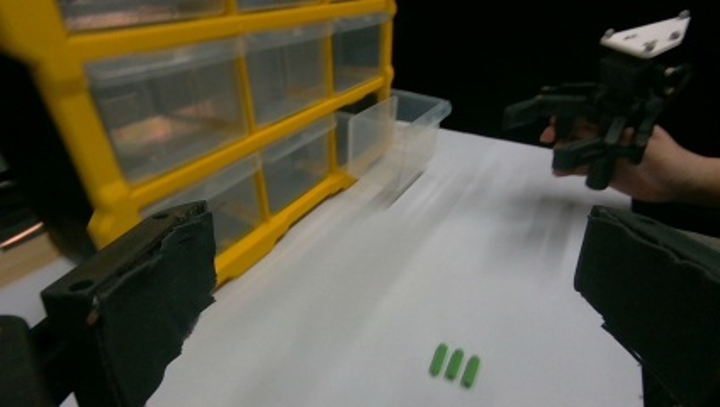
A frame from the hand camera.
**Question:** Give me the depth of the surface at 386,167. Report lengths in inches. Tell me briefly.
**Answer:** Depth: 17.0 in.

**Question:** Give me the depth of the surface at 128,185. Report lengths in inches. Tell me briefly.
**Answer:** Depth: 9.7 in.

**Question:** Give me the depth of the surface at 527,180. Report lengths in inches. Tell me briefly.
**Answer:** Depth: 19.9 in.

